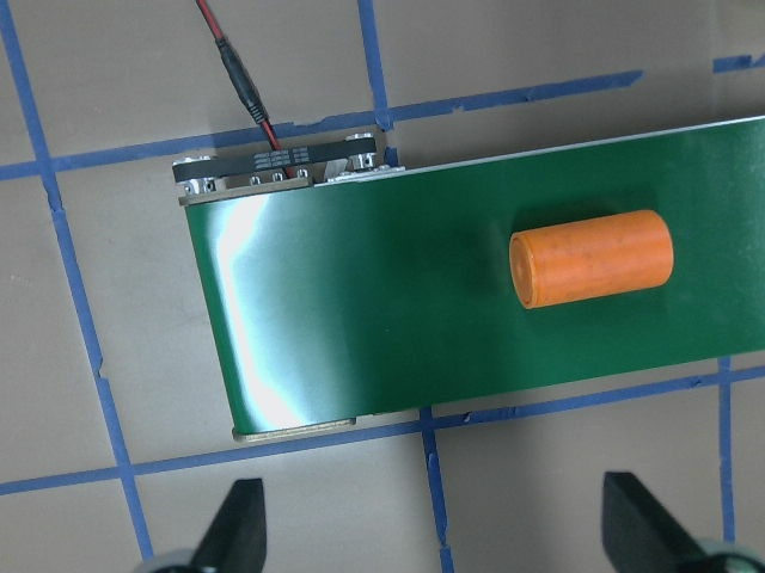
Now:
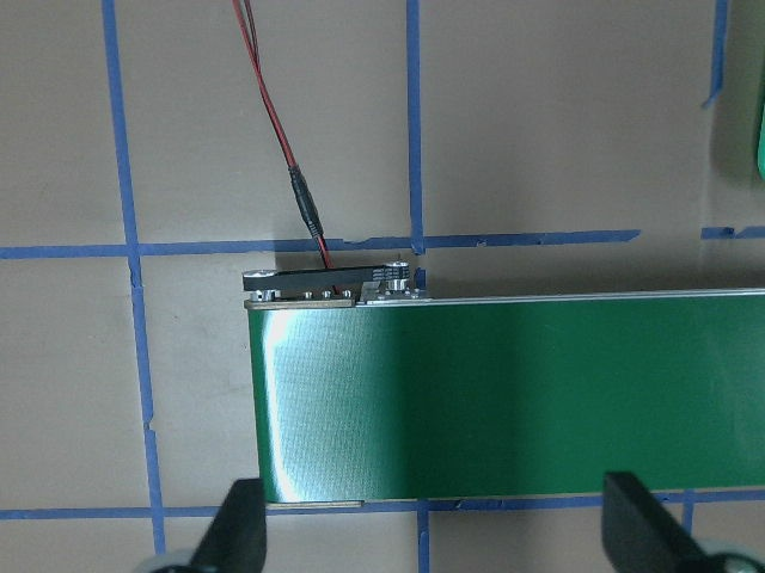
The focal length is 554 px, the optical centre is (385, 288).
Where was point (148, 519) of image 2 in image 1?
[117, 481]
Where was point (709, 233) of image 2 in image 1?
[722, 65]
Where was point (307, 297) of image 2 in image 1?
[254, 183]
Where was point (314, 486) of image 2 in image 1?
[295, 408]
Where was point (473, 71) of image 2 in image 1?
out of view
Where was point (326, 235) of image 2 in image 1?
[273, 120]
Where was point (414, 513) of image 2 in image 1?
[418, 434]
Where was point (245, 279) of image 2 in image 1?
[175, 169]
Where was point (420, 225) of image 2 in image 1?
[382, 94]
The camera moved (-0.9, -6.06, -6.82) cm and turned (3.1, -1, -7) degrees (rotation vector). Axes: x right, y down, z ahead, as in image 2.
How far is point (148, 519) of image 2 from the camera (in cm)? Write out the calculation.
Match in image 1: (117, 481)
Lens distortion: small
Corrected for the turn = (117, 481) rotated by (-3.1, 1, 7) degrees = (100, 479)
Disparity in x = 100 − 148 = -48 px
Pixels from centre = 100 − 385 = -285 px
Depth = (focal length × move right − pixels from centre × move ahead) / disparity = (554 × (-0.9) − (-285) × (-6.82)) / (-48) = (-498.6 − 1943.7) / (-48) = -2442.3 / (-48) = 50.9 cm
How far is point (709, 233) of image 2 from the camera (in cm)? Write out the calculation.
Match in image 1: (722, 65)
Lens distortion: small
Corrected for the turn = (722, 65) rotated by (-3.1, 1, 7) degrees = (752, 139)
Disparity in y = 139 − 233 = -94 px
Pixels from centre = 139 − 288 = -149 px
Depth = (focal length × move down − pixels from centre × move ahead) / disparity = (554 × (-6.06) − (-149) × (-6.82)) / (-94) = (-3357.24 − 1016.18) / (-94) = -4373.42 / (-94) = 46.5 cm
